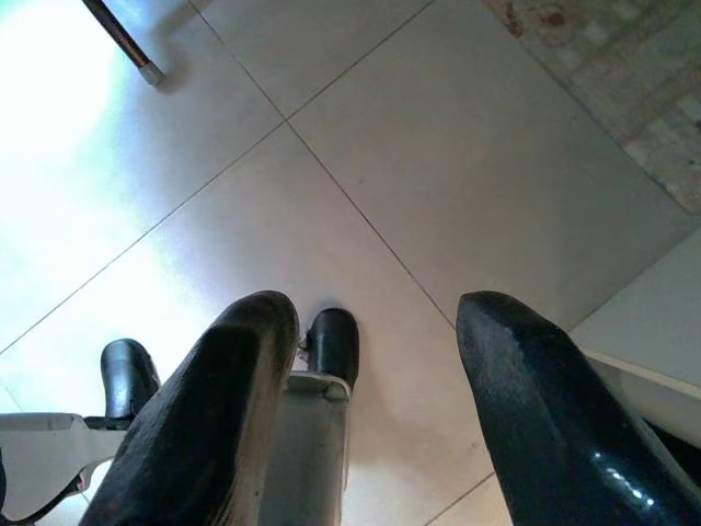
[INFO] the spot at pixel 88,244 depth: 67.1 centimeters.
[INFO] the spot at pixel 110,250 camera depth: 66.8 centimeters.
[INFO] the spot at pixel 160,163–the spot at pixel 118,72 distance: 15.7 centimeters.
[INFO] Euclidean distance the spot at pixel 110,250 to the spot at pixel 440,49: 57.9 centimeters.
[INFO] the spot at pixel 424,357 camera depth: 63.8 centimeters.
[INFO] est. distance the spot at pixel 656,197 to the spot at pixel 424,357: 40.9 centimeters.
